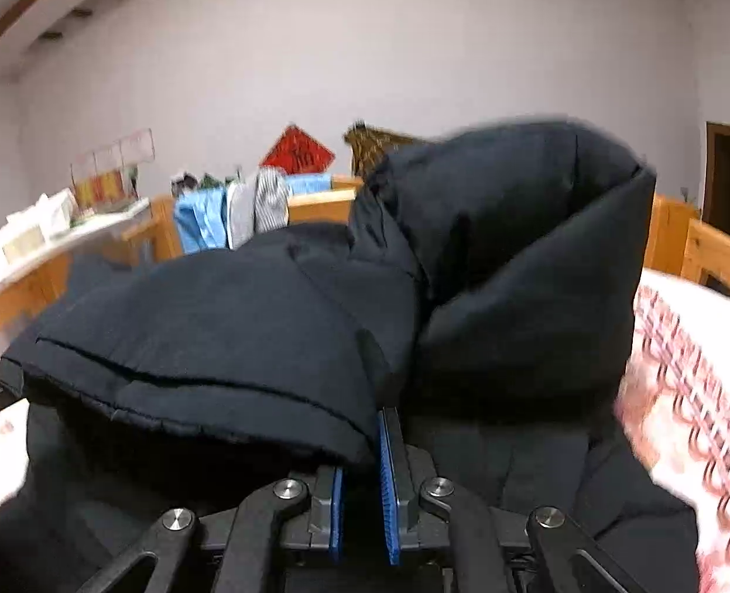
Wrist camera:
[INFO] depth reading for the surface at [350, 36]: 152 centimeters
[INFO] the surface at [290, 501] depth (from camera): 7 centimeters
[INFO] distance from the surface at [290, 501] to the surface at [443, 548]: 3 centimeters
[INFO] estimated depth of the surface at [443, 548]: 6 centimeters
